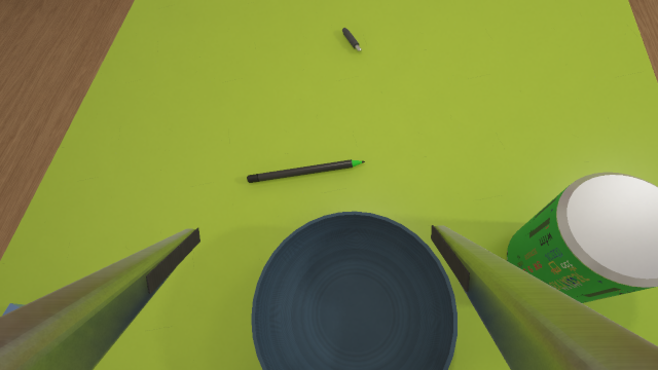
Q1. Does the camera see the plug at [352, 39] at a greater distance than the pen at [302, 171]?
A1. yes

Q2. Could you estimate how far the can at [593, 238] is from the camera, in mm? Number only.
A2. 206

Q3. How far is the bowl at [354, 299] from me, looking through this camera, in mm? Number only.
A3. 313

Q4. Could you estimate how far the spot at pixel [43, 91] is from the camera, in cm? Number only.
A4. 160.0

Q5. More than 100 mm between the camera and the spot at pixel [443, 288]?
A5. yes

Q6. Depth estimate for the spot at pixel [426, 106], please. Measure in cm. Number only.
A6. 39.6

